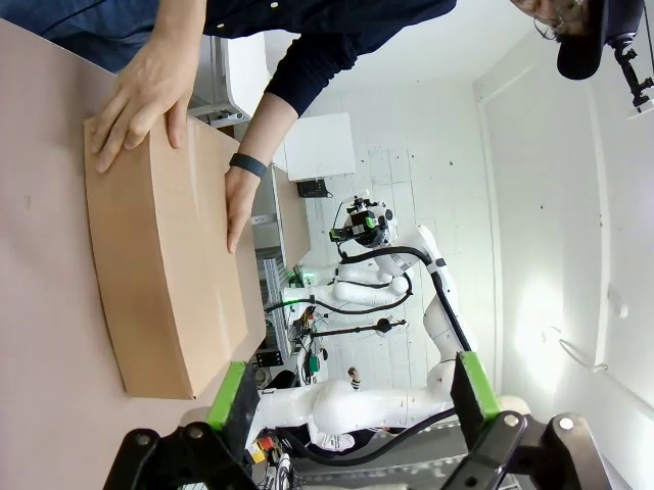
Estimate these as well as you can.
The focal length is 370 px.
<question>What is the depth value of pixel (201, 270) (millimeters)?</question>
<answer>About 462 mm.</answer>
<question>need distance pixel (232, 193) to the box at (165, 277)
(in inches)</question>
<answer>Best guess: 9.7 in.</answer>
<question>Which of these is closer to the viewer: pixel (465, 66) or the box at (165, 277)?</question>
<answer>The box at (165, 277), I think.</answer>
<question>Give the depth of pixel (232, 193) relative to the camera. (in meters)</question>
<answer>Pixel (232, 193) sits about 0.577 m away.</answer>
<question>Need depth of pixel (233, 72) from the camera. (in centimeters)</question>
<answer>The depth is 101.1 cm.</answer>
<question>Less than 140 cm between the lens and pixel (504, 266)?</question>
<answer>No.</answer>
